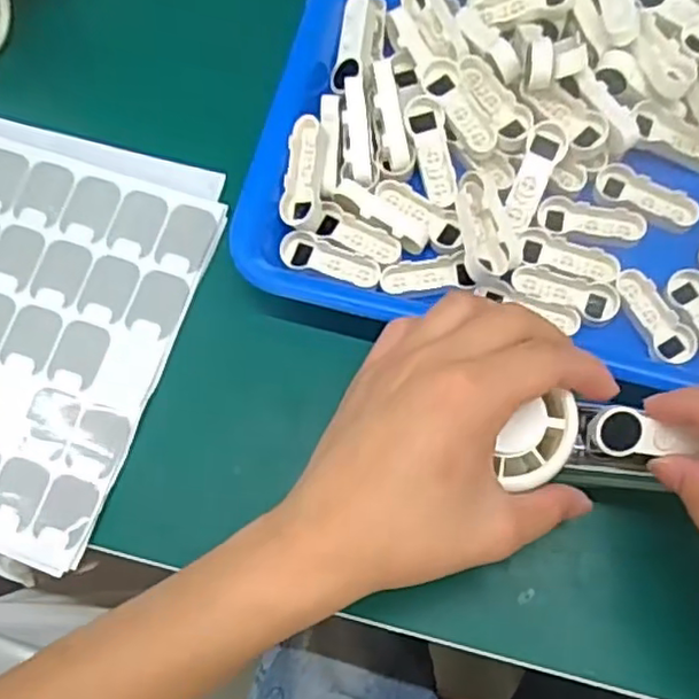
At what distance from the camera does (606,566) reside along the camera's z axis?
0.998 feet

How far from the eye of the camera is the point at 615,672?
288mm

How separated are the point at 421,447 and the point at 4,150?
0.297m

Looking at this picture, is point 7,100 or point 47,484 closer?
point 47,484

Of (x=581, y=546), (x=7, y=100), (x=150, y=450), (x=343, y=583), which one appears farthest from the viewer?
(x=7, y=100)

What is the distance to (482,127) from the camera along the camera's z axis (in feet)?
1.204

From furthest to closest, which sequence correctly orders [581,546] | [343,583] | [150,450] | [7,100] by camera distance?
[7,100]
[150,450]
[581,546]
[343,583]

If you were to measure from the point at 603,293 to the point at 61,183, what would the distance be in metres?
0.277

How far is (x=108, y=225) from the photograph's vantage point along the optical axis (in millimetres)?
382

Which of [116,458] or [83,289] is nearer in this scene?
[116,458]

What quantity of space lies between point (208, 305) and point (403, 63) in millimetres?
154

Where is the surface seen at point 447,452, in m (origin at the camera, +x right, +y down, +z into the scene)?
(0.033, 0.037, 0.233)

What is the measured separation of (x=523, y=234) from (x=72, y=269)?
0.224 m

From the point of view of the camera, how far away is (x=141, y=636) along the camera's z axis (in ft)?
0.743

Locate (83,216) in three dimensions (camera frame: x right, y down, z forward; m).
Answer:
(-0.135, -0.060, 0.385)

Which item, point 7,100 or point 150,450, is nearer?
point 150,450

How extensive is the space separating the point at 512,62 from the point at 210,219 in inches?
6.33

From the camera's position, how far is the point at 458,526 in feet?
0.770

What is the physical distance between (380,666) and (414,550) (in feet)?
1.003

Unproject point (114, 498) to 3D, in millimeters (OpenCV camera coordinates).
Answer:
(-113, 74, 330)

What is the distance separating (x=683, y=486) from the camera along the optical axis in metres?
0.256

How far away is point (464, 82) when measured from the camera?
0.376 metres

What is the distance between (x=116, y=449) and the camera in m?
0.338
